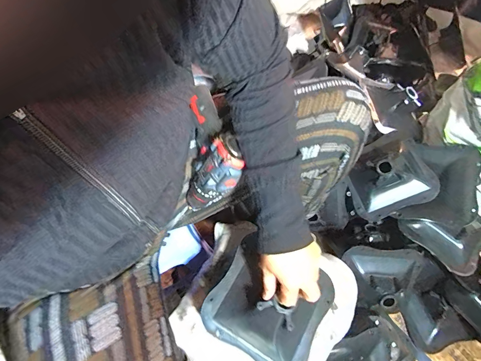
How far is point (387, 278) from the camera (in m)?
0.655
